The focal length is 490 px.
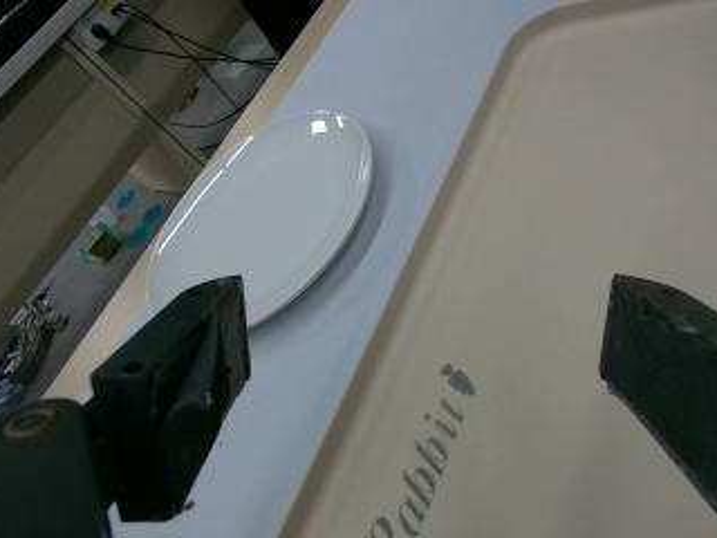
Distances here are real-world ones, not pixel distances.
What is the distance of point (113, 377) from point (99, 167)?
5.047 feet

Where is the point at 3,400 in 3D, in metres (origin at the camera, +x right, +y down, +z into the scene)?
(-1.156, 0.429, 1.649)

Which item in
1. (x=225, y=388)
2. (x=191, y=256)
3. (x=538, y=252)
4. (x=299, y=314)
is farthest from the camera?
(x=191, y=256)

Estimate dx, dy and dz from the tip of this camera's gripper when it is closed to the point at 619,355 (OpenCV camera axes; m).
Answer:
(0.033, 0.009, -0.024)

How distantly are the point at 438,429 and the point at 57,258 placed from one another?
1.422 m

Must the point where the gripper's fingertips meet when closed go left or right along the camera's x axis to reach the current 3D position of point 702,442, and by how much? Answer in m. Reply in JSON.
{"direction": "right", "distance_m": 0.034}

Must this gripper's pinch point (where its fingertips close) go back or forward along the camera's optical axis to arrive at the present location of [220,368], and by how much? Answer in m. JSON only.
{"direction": "back", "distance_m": 0.027}

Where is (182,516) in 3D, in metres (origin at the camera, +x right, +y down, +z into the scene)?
(-0.090, 0.128, 0.255)

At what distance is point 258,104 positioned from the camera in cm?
55.2

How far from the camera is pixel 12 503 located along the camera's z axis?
0.052 meters

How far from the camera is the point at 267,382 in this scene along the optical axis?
0.907ft

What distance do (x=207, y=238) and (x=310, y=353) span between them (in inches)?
6.61

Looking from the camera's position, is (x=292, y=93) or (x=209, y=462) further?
(x=292, y=93)

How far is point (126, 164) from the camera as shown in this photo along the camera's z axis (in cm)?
146.2

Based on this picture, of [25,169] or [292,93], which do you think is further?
[25,169]

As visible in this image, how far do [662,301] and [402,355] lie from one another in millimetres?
166

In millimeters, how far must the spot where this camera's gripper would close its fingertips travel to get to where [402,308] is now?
141

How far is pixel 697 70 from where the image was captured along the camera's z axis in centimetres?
24.1

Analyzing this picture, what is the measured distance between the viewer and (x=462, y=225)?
26.5cm

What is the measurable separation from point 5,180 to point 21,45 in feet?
1.457

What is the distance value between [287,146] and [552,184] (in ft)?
0.765

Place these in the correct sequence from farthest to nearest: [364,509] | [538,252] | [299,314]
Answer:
1. [299,314]
2. [538,252]
3. [364,509]

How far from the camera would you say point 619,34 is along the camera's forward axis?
0.933ft

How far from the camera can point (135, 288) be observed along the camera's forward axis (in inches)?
18.26

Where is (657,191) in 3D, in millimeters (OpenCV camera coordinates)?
(138, -36, 216)

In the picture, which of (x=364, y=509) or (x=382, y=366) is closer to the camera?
(x=364, y=509)

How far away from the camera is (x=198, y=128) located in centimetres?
184.7
